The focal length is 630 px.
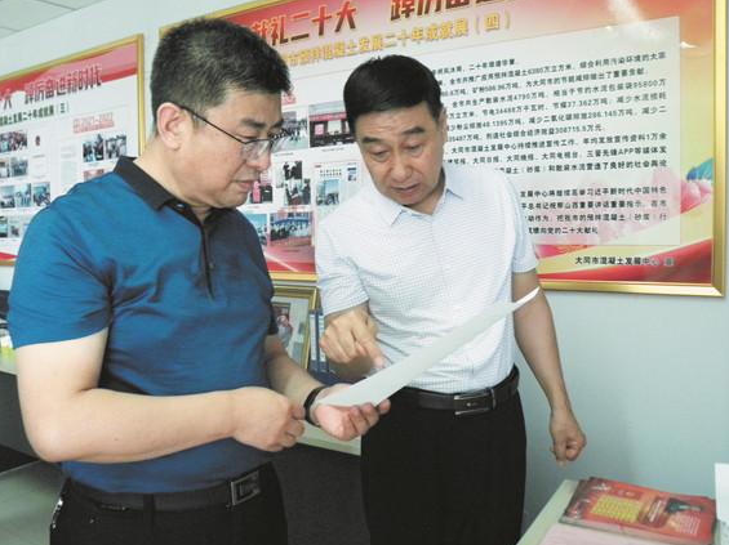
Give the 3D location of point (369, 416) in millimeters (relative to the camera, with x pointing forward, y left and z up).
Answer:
(1012, -8, -232)

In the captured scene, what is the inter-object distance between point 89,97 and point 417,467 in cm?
284

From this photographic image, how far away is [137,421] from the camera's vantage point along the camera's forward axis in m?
0.84

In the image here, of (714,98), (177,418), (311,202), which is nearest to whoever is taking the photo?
(177,418)

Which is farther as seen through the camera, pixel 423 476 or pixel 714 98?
pixel 714 98

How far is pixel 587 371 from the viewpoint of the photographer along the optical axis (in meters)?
2.02

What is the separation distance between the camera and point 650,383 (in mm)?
1921

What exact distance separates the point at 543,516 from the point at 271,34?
85.9 inches

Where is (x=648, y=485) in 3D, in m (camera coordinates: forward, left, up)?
(1.96, -0.87, -0.66)

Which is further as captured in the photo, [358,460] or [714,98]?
[358,460]

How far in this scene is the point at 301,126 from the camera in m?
2.56

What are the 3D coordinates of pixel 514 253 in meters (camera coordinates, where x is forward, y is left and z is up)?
(1.53, -0.36, 0.05)

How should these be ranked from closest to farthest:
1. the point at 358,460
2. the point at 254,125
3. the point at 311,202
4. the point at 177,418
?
the point at 177,418 < the point at 254,125 < the point at 358,460 < the point at 311,202

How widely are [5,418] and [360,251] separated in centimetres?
235

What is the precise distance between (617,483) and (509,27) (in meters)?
1.46

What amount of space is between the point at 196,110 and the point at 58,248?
0.30m

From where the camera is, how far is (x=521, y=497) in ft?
4.89

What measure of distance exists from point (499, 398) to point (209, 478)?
27.4 inches

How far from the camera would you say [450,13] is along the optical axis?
216 cm

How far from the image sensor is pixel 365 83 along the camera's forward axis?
54.4 inches

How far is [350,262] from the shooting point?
1.51 metres

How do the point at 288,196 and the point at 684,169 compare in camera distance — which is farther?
the point at 288,196

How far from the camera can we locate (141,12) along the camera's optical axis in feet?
10.1
